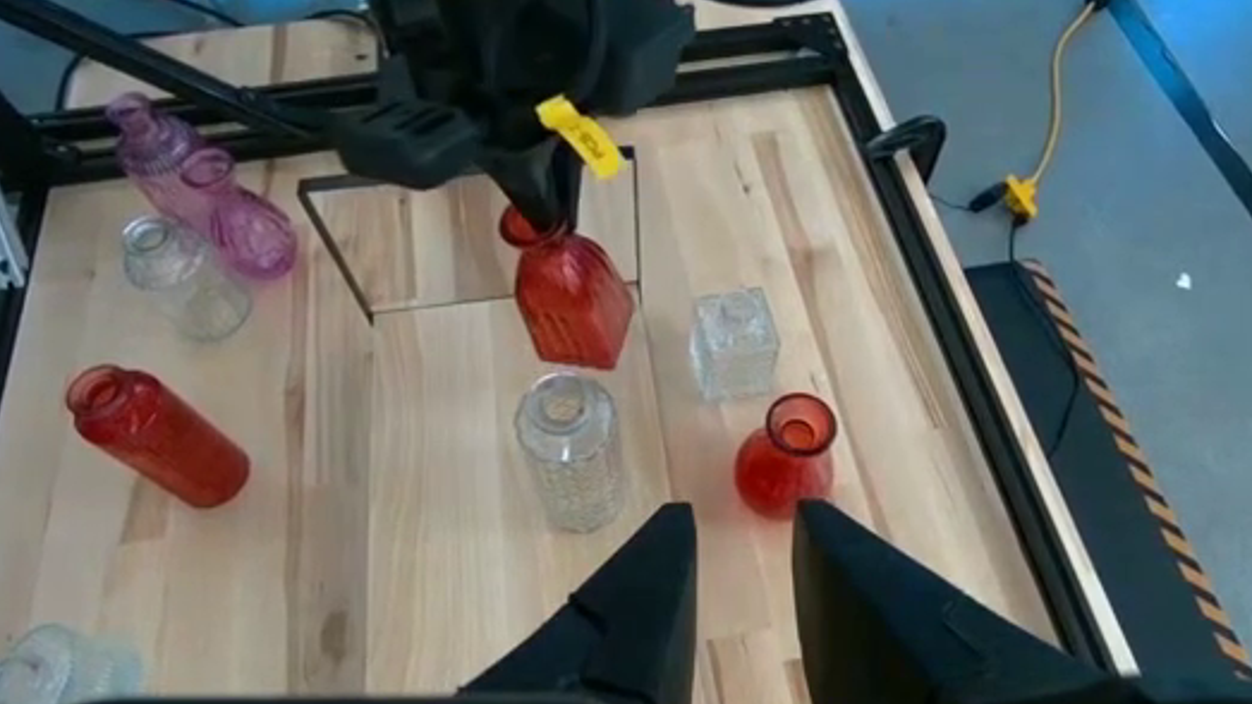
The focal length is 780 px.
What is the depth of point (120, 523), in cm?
54.4
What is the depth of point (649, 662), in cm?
6.3
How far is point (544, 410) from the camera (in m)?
0.452
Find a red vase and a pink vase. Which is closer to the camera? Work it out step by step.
Red vase: at (786, 451), depth ≈ 46.8 cm
Pink vase: at (254, 240), depth ≈ 61.2 cm
Comparison: 46.8 < 61.2
Closer: red vase
